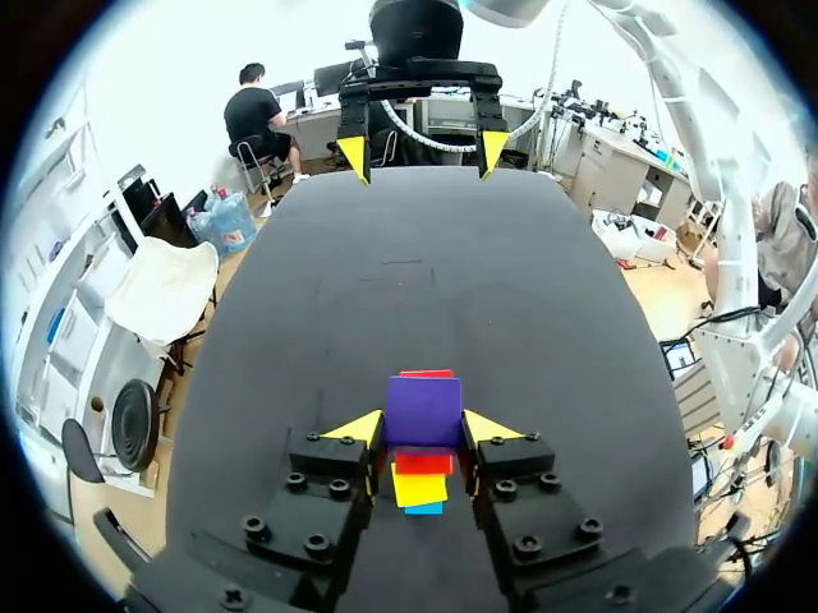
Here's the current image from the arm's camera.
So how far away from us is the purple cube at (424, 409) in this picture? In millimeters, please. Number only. 101
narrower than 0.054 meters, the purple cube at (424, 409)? yes
